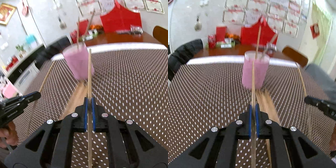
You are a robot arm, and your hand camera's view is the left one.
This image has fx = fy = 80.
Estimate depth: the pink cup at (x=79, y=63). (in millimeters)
242 mm.
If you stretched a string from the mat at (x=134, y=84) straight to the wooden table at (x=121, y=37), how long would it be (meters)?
0.458 m.
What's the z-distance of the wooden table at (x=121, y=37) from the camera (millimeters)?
469 mm.
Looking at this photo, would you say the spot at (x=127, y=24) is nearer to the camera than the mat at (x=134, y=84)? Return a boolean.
False
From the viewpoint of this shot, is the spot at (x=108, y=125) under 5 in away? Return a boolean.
True
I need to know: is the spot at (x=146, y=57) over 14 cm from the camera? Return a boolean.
True
